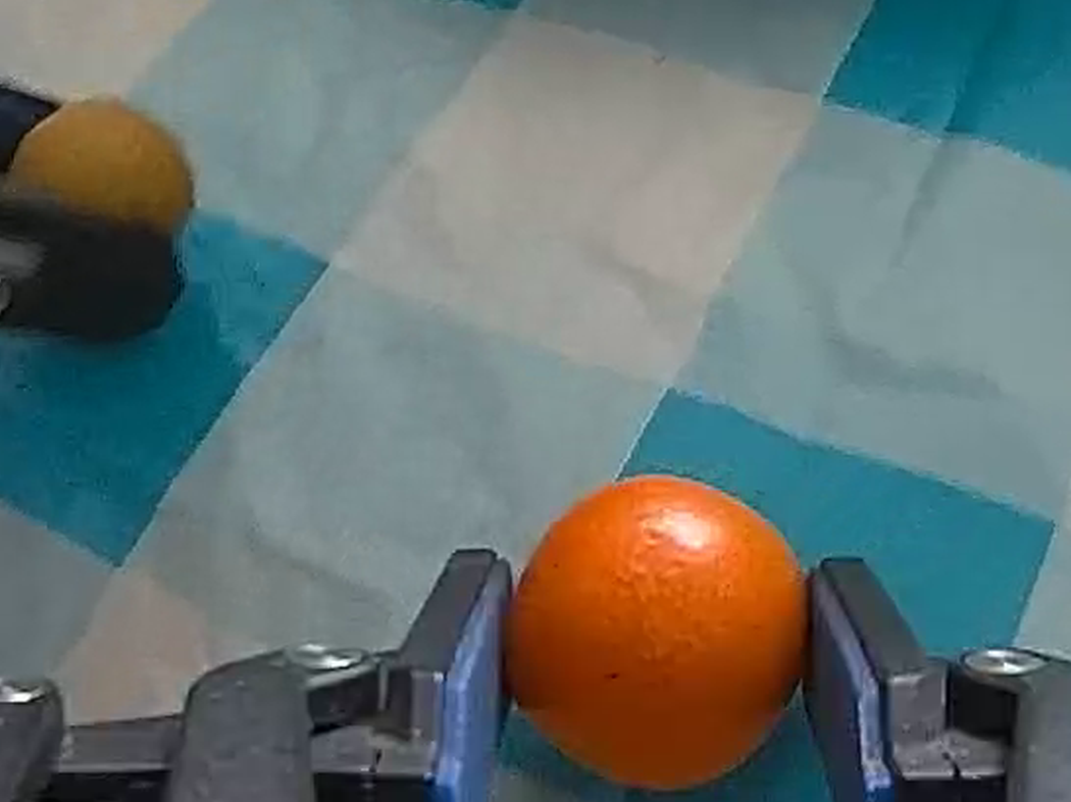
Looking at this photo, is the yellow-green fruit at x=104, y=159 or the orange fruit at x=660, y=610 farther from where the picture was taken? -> yellow-green fruit
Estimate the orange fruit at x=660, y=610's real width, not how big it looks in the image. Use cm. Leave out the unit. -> 2.8
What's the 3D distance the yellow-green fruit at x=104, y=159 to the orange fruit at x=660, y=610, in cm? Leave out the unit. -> 10.5
